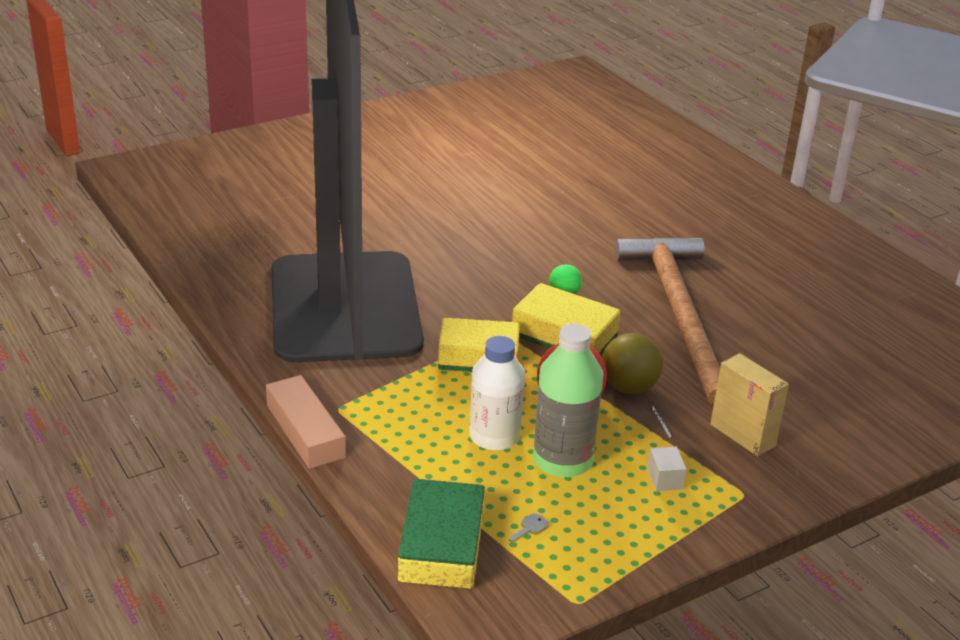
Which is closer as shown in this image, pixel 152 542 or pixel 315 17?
pixel 152 542

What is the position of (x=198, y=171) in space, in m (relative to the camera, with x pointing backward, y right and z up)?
(-1.849, -0.391, 0.206)

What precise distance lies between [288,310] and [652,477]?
48.2 centimetres

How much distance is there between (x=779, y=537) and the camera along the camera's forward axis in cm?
128.2

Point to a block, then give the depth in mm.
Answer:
(305, 421), 1350 mm

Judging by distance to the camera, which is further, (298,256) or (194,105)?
(194,105)

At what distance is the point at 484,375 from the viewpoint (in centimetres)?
133.2

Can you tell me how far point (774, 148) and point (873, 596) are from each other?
1.599 meters

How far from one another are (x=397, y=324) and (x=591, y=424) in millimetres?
319

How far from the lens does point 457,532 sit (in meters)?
1.217

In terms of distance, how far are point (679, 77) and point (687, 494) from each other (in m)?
2.646

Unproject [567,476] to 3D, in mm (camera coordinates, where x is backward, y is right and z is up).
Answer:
(-1341, 88, -158)

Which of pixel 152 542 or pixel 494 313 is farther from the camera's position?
pixel 152 542

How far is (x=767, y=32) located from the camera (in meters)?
4.118

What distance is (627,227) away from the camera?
1769 mm

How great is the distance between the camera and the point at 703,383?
1460 mm

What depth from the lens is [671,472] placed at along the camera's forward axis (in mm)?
1318

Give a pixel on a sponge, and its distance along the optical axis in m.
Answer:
(560, 311), 1.527 m

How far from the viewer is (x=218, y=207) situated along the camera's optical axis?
69.60 inches
